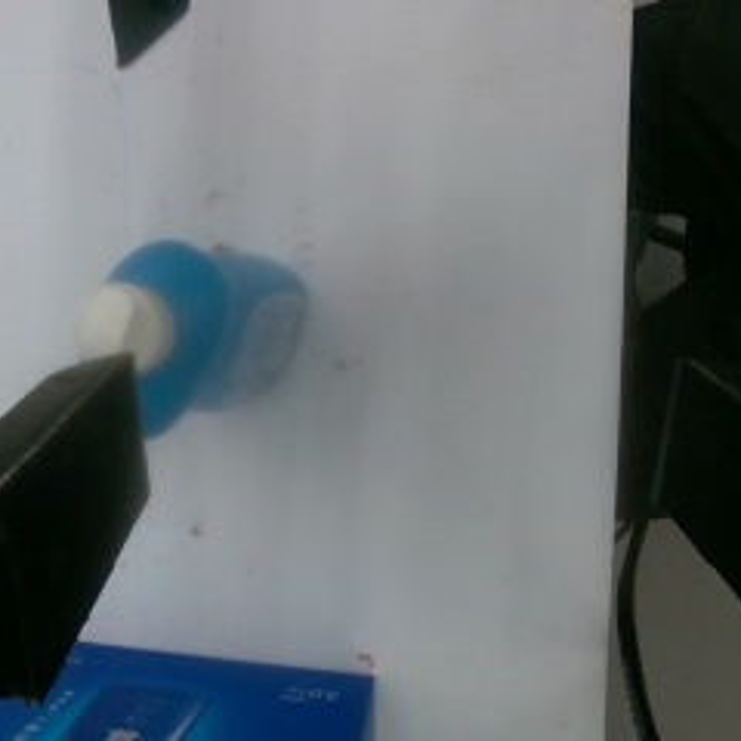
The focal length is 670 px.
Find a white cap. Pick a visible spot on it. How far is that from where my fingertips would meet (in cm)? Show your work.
Where the fingertips would meet: at (391, 415), depth ~ 11.4 cm
White cap: at (128, 325), depth ~ 21.9 cm
Forward = object depth - fingertip depth = 21.9 - 11.4 = 10.5 cm
Right of the fingertips ~ -7.7 cm
Down from the fingertips ~ -2.2 cm
Straight-line distance = sqrt(forward**2 + right**2 + down**2) = sqrt(10.5**2 + (-7.7)**2 + (-2.2)**2) = 13.2 cm
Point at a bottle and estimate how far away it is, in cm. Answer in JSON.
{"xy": [199, 310], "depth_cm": 24.9}
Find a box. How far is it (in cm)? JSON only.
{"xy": [131, 696], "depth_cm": 39.3}
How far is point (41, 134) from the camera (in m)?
0.43
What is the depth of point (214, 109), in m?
0.41
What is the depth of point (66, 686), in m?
0.40
